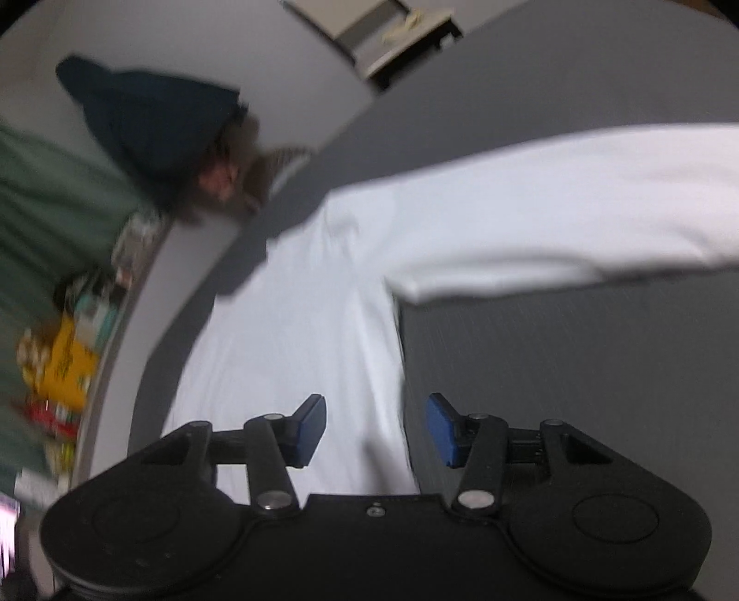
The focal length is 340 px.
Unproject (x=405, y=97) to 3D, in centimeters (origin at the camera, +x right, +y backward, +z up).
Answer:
(4.3, -41.3, 31.2)

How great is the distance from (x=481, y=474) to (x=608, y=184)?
0.208 meters

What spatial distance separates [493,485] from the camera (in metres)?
0.061

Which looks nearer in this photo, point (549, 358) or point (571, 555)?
point (571, 555)

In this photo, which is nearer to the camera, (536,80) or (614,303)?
(614,303)

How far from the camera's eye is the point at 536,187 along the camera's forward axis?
0.693ft

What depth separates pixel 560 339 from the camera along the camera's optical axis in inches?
6.61

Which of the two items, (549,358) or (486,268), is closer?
(549,358)

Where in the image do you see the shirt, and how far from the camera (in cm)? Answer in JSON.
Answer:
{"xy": [300, 333], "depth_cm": 29.1}

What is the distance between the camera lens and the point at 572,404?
0.488ft

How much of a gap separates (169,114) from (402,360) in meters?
1.322

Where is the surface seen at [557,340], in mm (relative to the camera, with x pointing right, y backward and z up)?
(98, -168, -10)

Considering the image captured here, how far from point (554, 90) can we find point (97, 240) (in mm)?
1566

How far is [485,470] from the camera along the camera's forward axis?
2.64 inches

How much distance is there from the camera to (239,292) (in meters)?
0.414

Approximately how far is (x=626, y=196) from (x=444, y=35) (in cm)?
120.3

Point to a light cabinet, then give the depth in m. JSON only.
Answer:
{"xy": [396, 41], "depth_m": 0.918}

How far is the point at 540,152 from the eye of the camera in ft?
0.735

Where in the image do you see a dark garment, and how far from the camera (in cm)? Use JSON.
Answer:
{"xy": [153, 124], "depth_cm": 93.8}

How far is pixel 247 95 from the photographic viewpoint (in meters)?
1.285

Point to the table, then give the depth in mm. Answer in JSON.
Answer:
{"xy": [577, 378], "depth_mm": 153}
